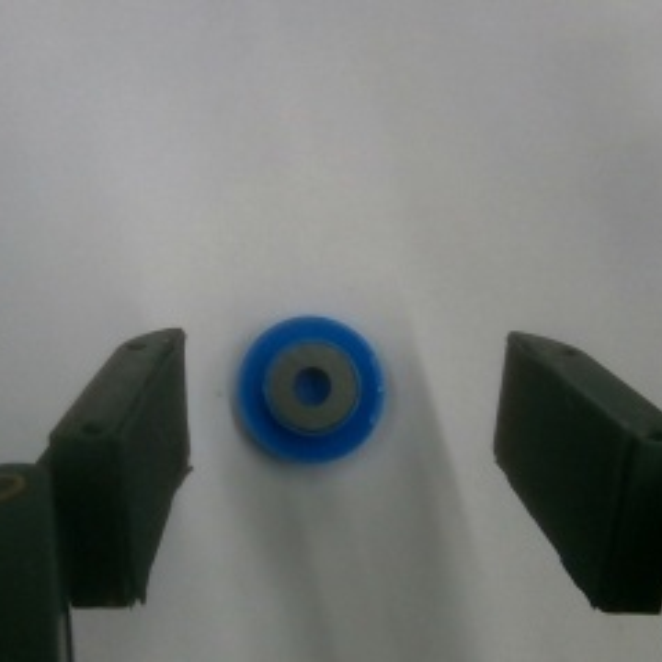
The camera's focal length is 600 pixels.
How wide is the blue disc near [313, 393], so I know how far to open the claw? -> about 2.9 cm
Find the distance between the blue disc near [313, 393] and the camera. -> about 11.9 cm
